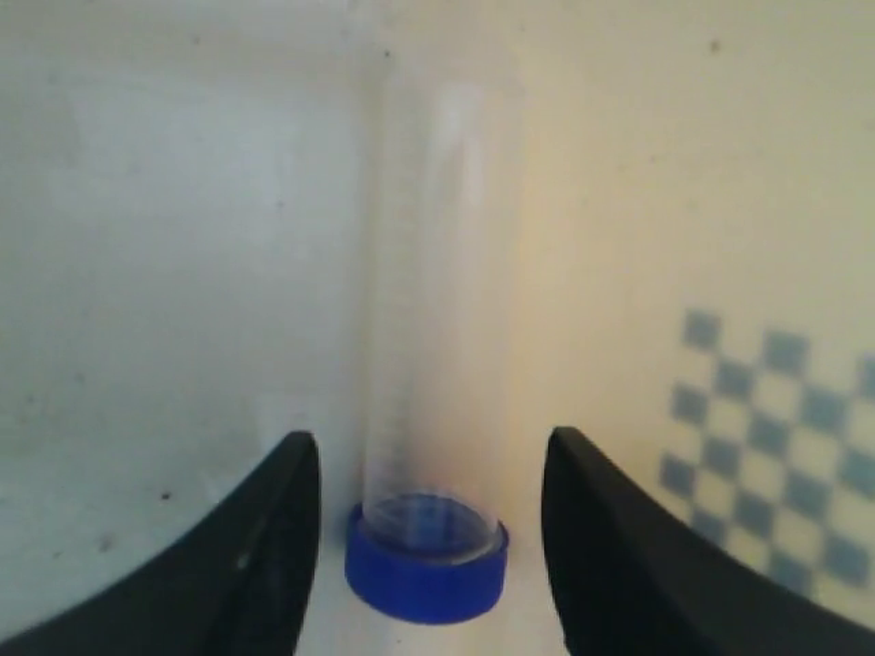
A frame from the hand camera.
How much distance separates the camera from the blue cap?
approx. 13.1 centimetres

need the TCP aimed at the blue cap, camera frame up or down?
down

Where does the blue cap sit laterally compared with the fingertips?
left 0.3 centimetres

